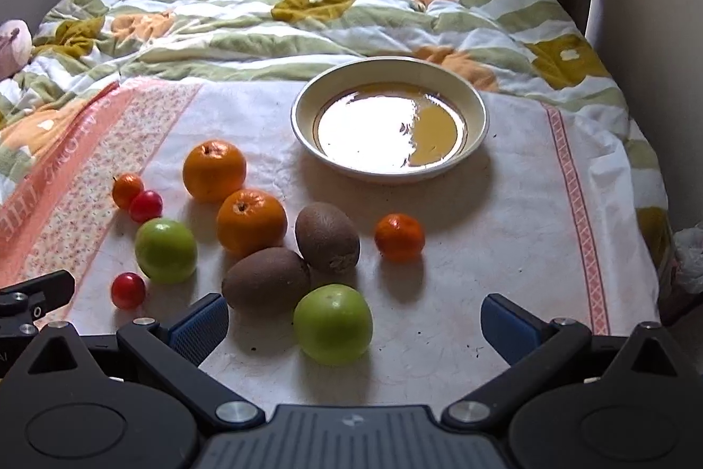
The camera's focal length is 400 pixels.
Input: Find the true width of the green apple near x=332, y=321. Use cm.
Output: 5.0 cm
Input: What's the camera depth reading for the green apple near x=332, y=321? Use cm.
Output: 23.4 cm
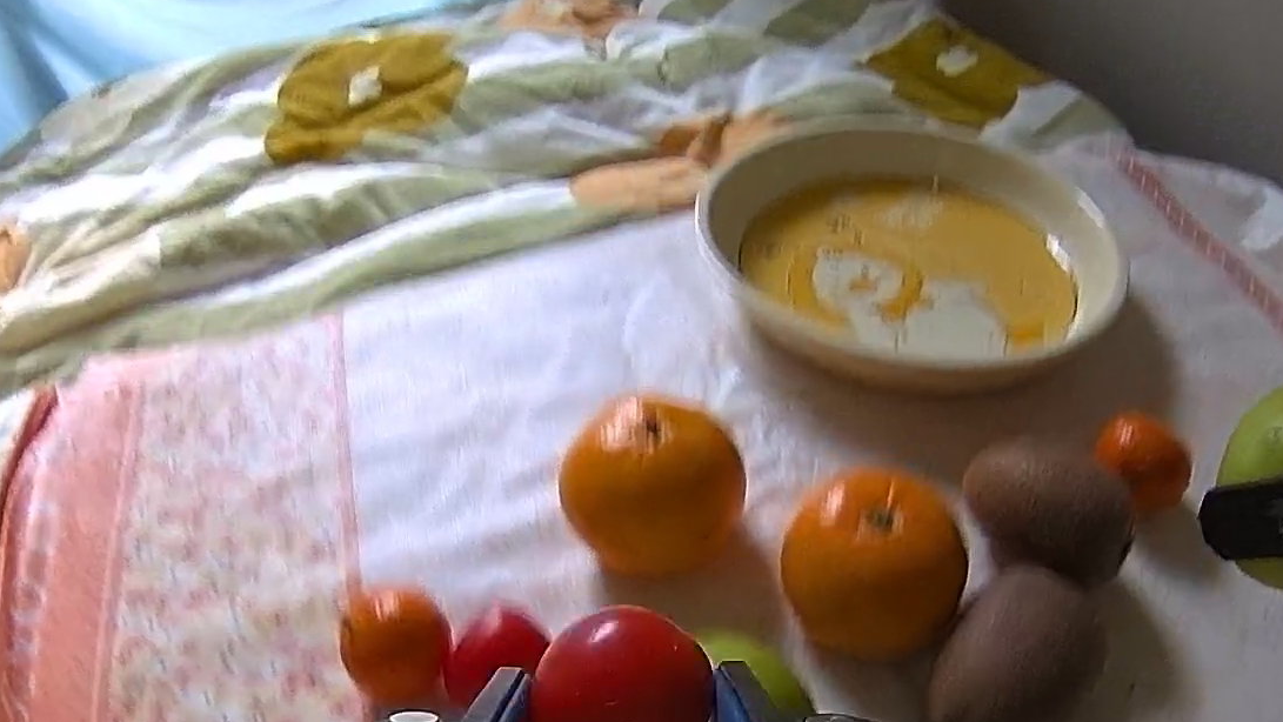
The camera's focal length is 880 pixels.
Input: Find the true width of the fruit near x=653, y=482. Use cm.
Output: 5.8 cm
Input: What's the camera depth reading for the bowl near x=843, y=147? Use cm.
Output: 42.7 cm
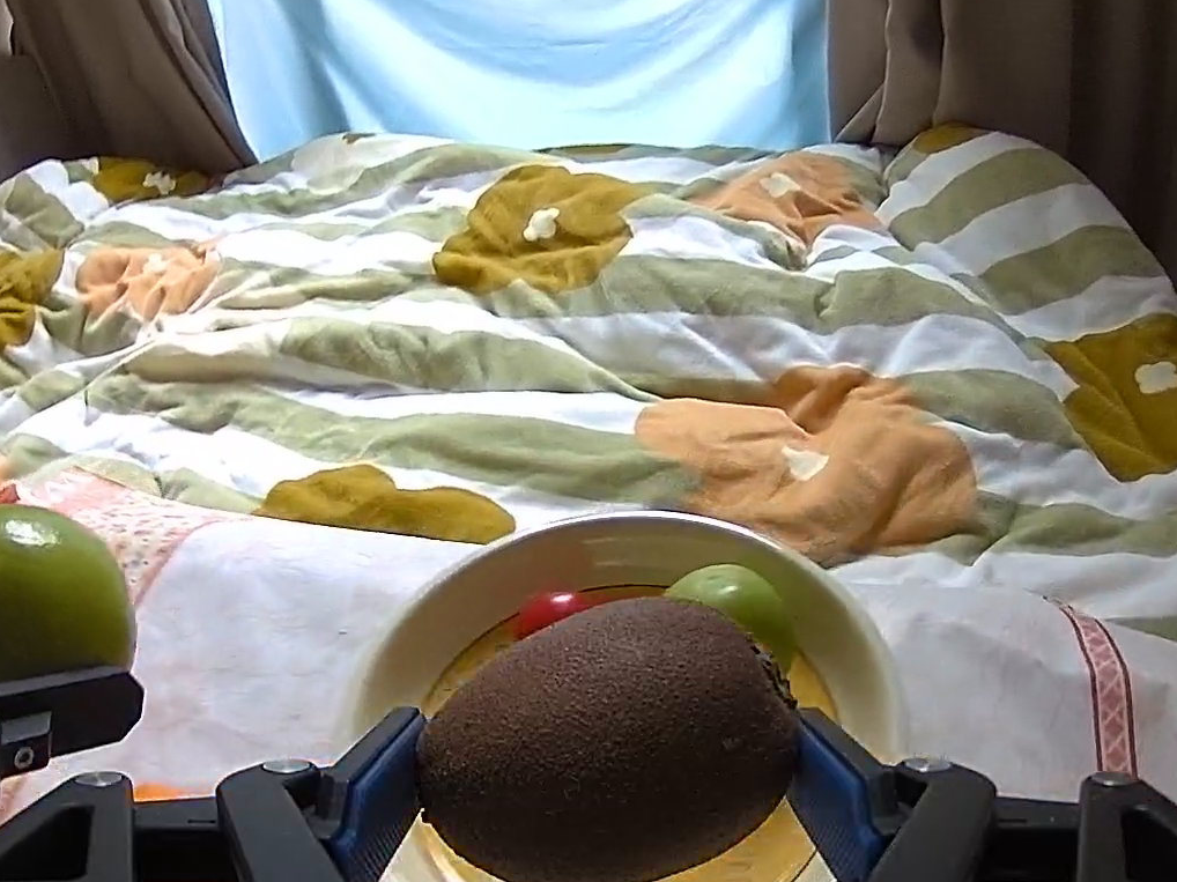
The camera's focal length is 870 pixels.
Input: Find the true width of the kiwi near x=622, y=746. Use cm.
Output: 5.6 cm
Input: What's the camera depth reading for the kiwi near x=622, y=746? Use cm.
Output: 11.6 cm
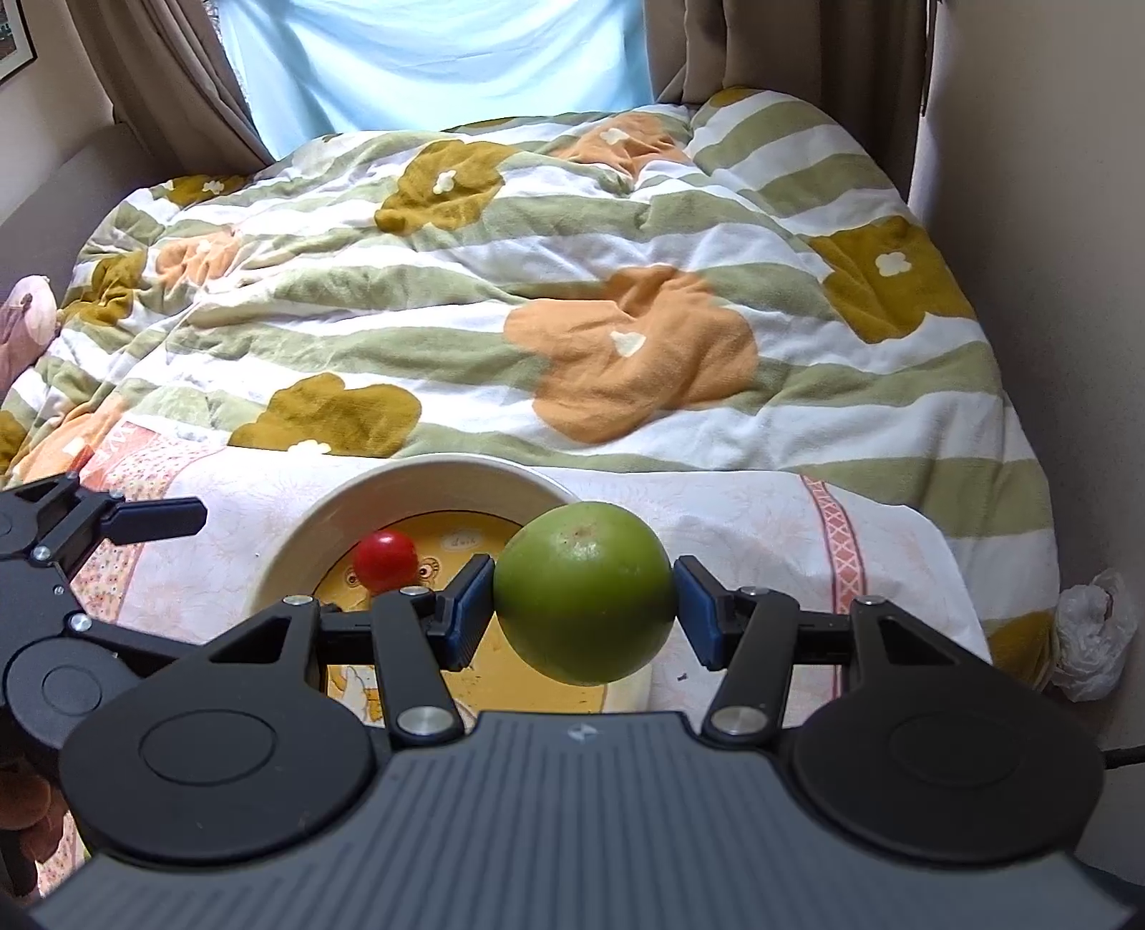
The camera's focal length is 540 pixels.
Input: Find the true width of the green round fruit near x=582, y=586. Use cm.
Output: 4.3 cm
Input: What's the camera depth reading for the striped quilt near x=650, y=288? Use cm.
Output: 62.3 cm
